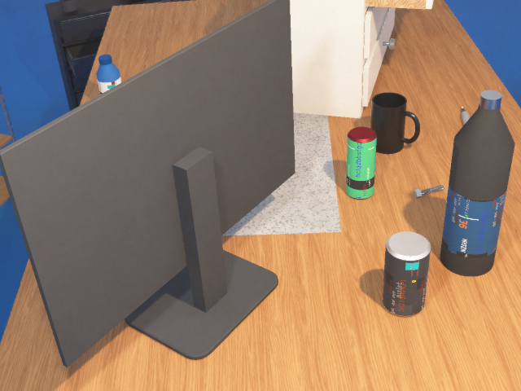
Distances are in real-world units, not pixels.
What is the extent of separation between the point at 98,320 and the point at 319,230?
0.478 meters

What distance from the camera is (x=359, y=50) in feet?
4.987

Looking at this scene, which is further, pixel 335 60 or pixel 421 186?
pixel 335 60

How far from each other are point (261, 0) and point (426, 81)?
2.374 feet

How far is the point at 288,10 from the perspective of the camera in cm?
110.0

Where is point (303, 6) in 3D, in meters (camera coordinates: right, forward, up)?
(0.089, 1.498, 0.396)

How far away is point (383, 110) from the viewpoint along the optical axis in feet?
4.706

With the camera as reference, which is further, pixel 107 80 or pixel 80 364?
pixel 107 80

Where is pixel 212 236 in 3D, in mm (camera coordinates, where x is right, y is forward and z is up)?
(-73, 1073, -62)

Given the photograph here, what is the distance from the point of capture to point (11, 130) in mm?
2463

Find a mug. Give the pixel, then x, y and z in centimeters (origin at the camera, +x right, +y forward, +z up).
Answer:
(391,122), at (26.5, 144.6, 14.7)

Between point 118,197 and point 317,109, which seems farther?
point 317,109

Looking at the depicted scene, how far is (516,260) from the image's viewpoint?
120.3 centimetres

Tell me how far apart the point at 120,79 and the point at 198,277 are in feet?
2.460

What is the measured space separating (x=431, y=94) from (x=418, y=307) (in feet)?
2.411

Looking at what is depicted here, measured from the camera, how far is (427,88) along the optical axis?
171.5 centimetres

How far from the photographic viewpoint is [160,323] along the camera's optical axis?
1114 millimetres

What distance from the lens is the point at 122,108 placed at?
871 mm
